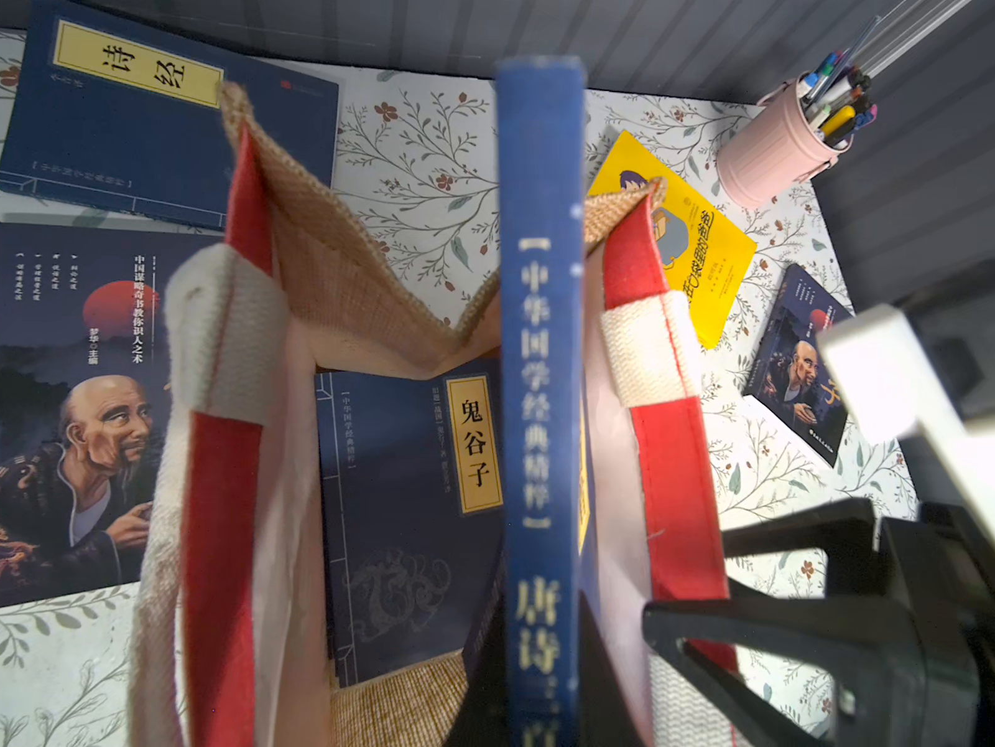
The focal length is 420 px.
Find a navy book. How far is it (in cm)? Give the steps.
Location: (118, 141)
Edges: (156, 217), (192, 40)
Size in pixels = √((192 - 156)² + (217 - 40)²) = 181 px
Physical size ≈ 13.3 cm
Depth = focal length · physical size / size in pixels = 420 · 13.3 / 181 = 30.9 cm
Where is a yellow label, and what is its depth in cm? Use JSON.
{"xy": [93, 53], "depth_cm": 28.7}
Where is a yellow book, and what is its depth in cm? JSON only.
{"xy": [707, 253], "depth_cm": 49.1}
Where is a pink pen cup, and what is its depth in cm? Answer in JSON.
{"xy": [773, 157], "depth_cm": 49.1}
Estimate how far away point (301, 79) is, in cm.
33.8
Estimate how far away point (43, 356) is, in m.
0.249
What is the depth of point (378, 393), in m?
0.303
